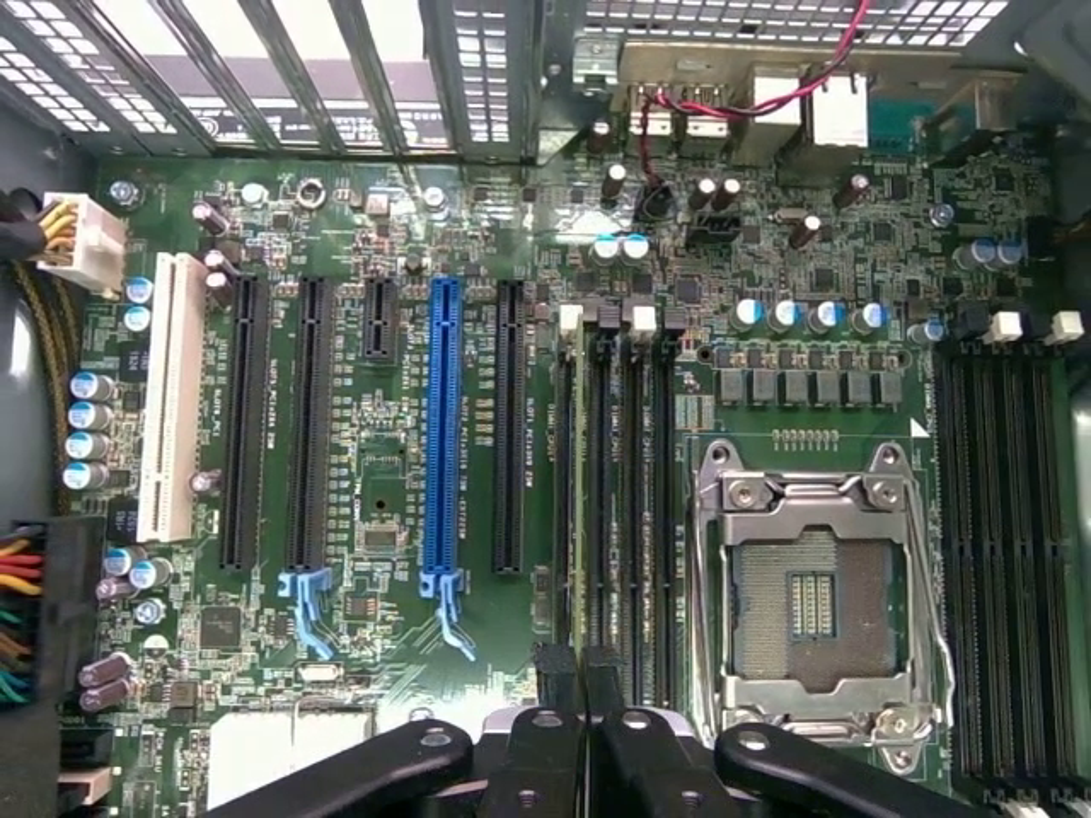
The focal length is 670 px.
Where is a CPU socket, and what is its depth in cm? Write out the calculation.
Pixel: (817, 599)
Edges: (687, 604), (936, 609)
Size in the image = √((936 - 687)² + (609 - 604)²) = 249 px
True size ≈ 8.0 cm
Depth = focal length · true size / size in the image = 670 · 8.0 / 249 = 21.5 cm
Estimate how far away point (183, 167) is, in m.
0.218
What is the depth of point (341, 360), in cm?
21.3
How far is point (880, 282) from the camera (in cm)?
22.4
